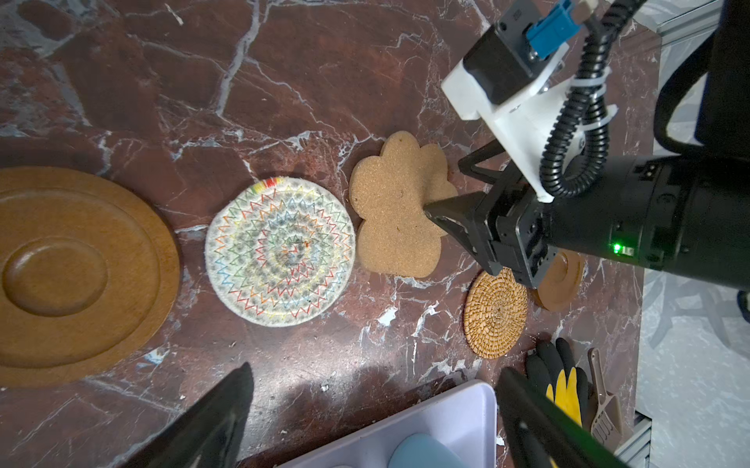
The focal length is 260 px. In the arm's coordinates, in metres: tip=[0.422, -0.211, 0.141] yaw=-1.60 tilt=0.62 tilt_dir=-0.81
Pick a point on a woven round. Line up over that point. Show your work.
Woven round: at (279, 239)
Where the gripper would land: (298, 297)
Gap right in the image: about -0.013 m
Gap up in the image: about 0.043 m
Image right, in the arm's axes = (cos(yaw), sin(yaw)) = (cos(-1.60), sin(-1.60)) = (-0.029, -1.000)
Image up, in the arm's axes = (-sin(yaw), cos(yaw)) = (1.000, -0.029)
Move = gap right * image right + gap up * image up = -0.013 * (-0.029, -1.000) + 0.043 * (1.000, -0.029) = (0.043, 0.012) m
New position = tip + move = (0.422, -0.211) + (0.043, 0.012) = (0.465, -0.199) m
Length of the move = sqrt(0.043^2 + 0.012^2) = 0.045 m
Lined up to begin with (within 0.02 m)? 0.045 >= 0.02, so no
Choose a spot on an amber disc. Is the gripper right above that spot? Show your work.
Amber disc: at (90, 262)
Where the gripper would land: (298, 297)
Gap right in the image: about -0.115 m
Gap up in the image: about 0.034 m
Image right, in the arm's axes = (cos(yaw), sin(yaw)) = (cos(-1.60), sin(-1.60)) = (-0.029, -1.000)
Image up, in the arm's axes = (-sin(yaw), cos(yaw)) = (1.000, -0.029)
Move = gap right * image right + gap up * image up = -0.115 * (-0.029, -1.000) + 0.034 * (1.000, -0.029) = (0.037, 0.114) m
New position = tip + move = (0.422, -0.211) + (0.037, 0.114) = (0.459, -0.097) m
Length of the move = sqrt(0.037^2 + 0.114^2) = 0.120 m
Lined up (within 0.02 m)? 0.120 >= 0.02, so no
